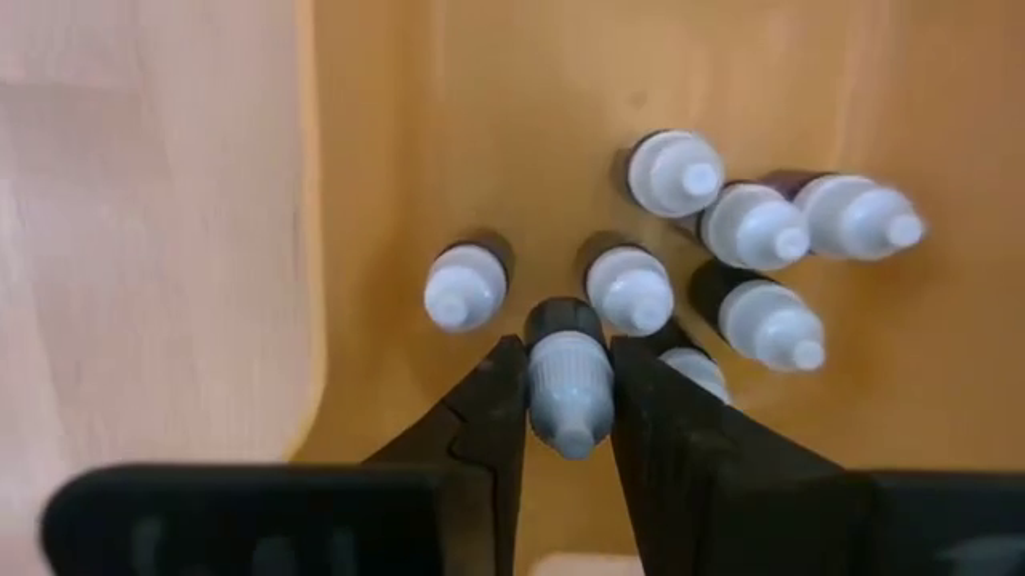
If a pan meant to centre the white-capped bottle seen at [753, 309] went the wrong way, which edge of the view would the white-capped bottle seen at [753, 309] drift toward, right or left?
right
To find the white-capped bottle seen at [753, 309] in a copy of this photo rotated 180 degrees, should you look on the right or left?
left
